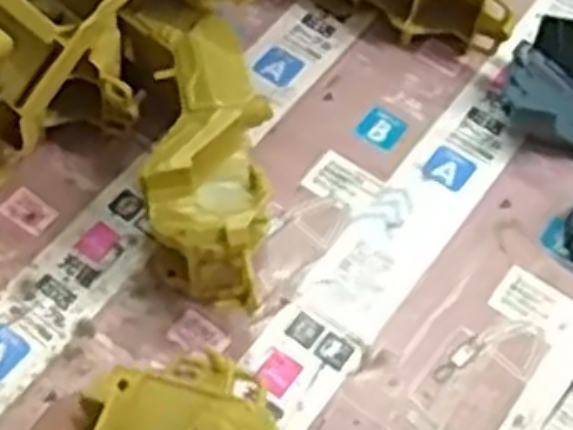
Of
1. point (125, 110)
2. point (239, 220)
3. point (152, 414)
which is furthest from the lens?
point (125, 110)

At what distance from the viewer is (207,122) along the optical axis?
41.8 centimetres

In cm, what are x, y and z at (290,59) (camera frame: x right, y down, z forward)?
(0.2, -7.7, 51.3)

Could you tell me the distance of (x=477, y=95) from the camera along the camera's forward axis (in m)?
0.507

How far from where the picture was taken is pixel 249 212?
0.410 m

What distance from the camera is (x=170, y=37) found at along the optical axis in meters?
0.446

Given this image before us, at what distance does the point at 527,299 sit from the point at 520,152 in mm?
75

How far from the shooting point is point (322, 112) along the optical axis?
0.496m

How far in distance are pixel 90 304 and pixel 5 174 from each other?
0.076 metres

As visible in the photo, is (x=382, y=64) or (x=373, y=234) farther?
(x=382, y=64)

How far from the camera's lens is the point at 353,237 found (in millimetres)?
462

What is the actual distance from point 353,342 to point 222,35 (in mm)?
139

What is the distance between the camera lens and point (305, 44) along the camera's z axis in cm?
51.9

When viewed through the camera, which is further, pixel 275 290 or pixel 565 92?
pixel 565 92

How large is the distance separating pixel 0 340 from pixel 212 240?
10.0cm

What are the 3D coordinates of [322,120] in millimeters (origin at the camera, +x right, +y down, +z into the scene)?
(17, -44, 493)

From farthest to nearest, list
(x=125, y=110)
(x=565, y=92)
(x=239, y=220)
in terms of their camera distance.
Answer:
(x=565, y=92) > (x=125, y=110) > (x=239, y=220)

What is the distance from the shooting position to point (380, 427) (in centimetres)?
41.8

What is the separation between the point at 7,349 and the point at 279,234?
0.407 ft

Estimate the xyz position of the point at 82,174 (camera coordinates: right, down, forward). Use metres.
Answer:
(-0.092, -0.018, 0.468)

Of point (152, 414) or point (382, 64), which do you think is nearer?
point (152, 414)

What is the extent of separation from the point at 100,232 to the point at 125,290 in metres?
0.031

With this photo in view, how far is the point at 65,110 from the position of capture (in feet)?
1.511
